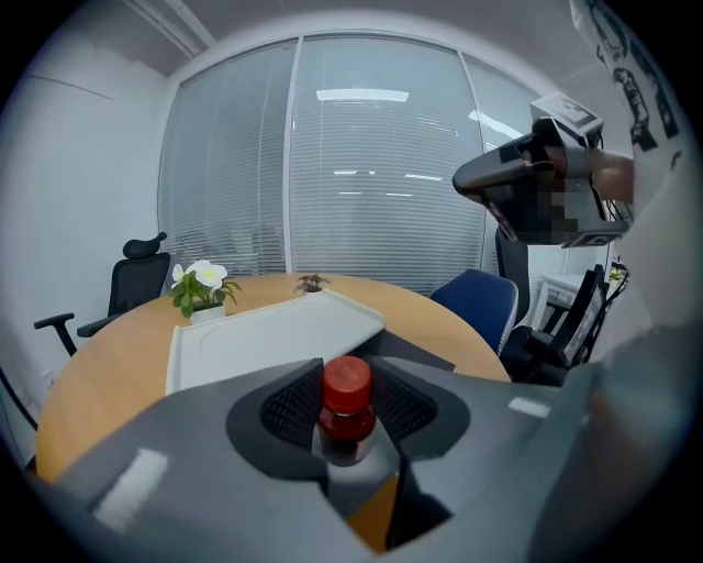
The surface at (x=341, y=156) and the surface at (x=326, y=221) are 34.5 cm apart.
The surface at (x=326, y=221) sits 81.1 cm from the camera.
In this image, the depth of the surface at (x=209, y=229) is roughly 80.6 cm.
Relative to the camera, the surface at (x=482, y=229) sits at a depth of 80.3 cm.
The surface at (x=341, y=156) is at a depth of 72.4 cm.
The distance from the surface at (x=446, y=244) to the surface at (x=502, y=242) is 30.3 cm.
